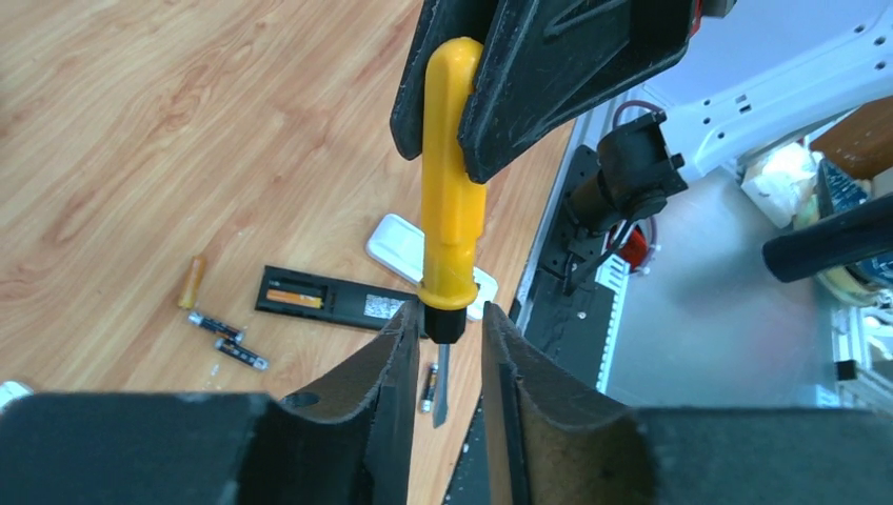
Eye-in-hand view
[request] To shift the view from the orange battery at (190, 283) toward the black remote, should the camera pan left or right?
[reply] right
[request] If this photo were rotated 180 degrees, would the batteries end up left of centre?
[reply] no
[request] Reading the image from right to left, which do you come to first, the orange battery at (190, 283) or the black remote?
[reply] the black remote
